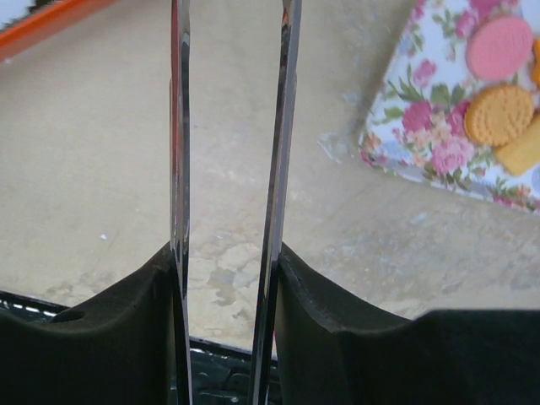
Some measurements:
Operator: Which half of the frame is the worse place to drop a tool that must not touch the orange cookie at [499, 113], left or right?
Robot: right
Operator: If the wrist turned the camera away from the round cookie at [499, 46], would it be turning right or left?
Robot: left
